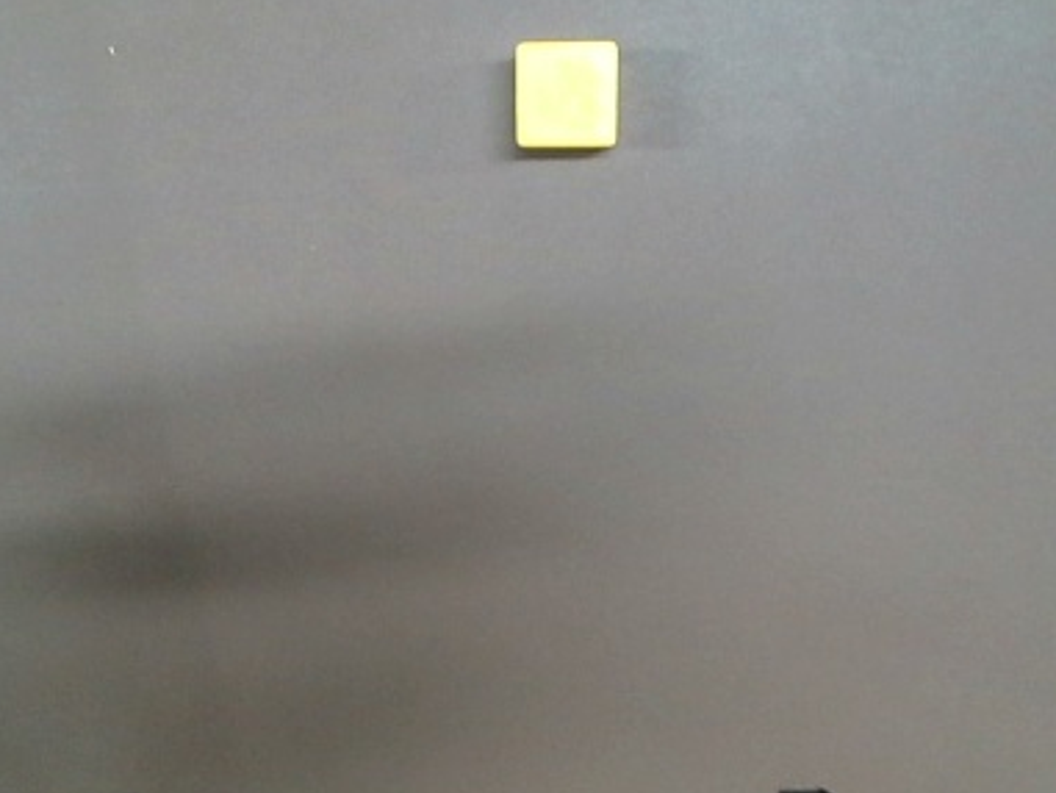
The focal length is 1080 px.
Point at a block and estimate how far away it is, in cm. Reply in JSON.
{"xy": [566, 98], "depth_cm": 53.3}
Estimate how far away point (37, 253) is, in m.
0.605
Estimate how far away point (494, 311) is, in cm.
60.2
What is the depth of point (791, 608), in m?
0.636
